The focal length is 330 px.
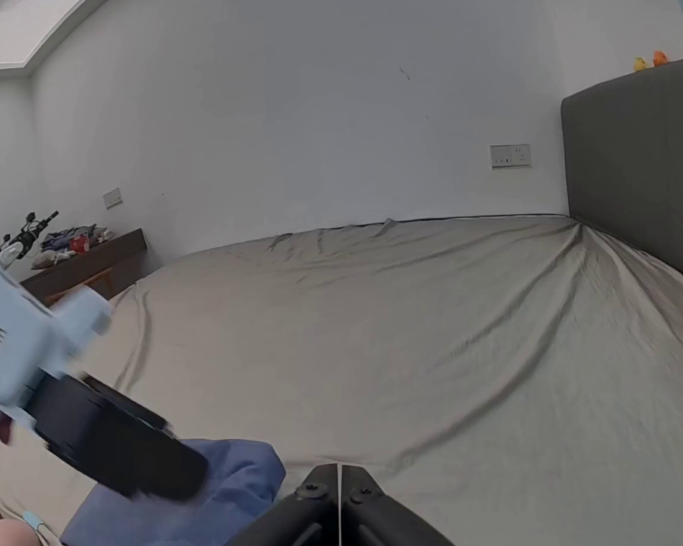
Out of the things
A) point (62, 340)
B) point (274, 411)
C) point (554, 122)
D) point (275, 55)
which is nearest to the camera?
point (62, 340)

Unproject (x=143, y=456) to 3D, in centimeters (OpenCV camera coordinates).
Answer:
(-10.9, 9.5, 14.1)

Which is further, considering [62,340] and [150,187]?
[150,187]

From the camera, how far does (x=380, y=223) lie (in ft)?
4.72

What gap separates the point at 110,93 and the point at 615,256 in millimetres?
2491

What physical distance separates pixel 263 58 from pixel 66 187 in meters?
1.71

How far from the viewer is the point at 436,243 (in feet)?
3.29

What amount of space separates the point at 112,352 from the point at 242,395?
486 millimetres

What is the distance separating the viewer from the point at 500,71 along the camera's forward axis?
44.81 inches

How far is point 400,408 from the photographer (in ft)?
1.18

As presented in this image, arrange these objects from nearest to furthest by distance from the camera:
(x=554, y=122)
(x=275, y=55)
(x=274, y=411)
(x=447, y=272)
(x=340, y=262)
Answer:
(x=274, y=411), (x=447, y=272), (x=340, y=262), (x=554, y=122), (x=275, y=55)

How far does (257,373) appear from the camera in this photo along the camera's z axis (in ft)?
1.61

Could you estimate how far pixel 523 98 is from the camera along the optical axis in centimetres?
114.9

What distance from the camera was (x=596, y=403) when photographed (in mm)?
286

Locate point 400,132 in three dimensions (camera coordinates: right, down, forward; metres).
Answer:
(0.245, -0.598, 1.335)

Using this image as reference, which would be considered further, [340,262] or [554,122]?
[554,122]

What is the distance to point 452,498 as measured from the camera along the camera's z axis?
0.23 meters

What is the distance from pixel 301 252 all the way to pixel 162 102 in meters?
1.22

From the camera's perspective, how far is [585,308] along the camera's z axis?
48.2 cm

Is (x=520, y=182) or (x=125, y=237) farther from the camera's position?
(x=125, y=237)

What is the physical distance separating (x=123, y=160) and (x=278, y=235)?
1121 mm

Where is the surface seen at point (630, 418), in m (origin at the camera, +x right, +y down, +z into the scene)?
(0.316, 0.141, 0.247)

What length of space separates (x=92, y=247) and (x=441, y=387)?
6.168ft
